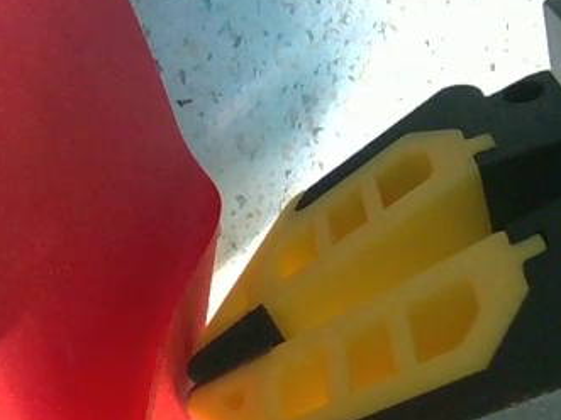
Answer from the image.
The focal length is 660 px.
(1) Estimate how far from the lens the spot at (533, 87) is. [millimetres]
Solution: 114
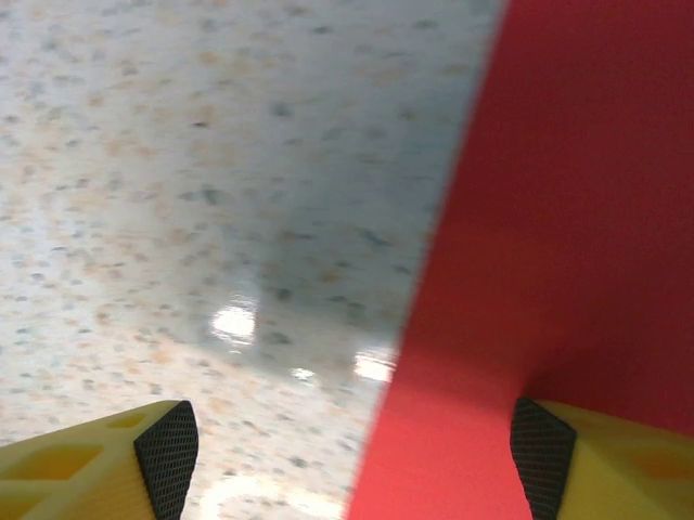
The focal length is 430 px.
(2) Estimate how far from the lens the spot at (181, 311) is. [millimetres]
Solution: 112
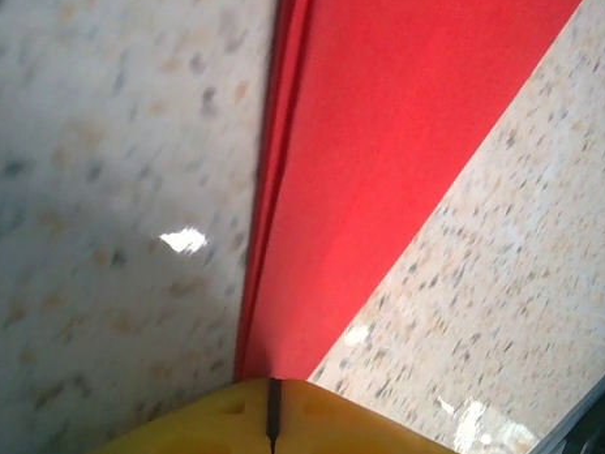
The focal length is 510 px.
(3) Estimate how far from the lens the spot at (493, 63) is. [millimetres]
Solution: 113
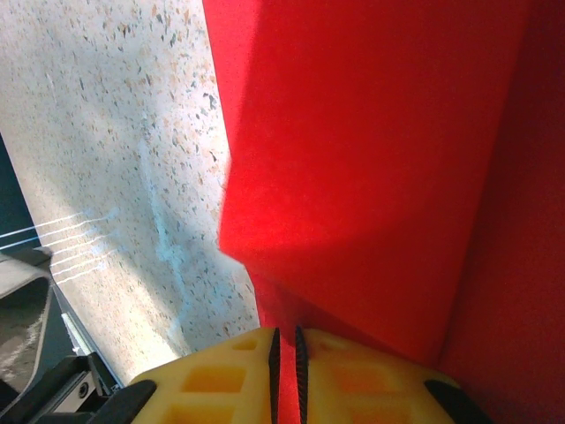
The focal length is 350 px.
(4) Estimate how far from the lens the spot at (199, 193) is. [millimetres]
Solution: 111
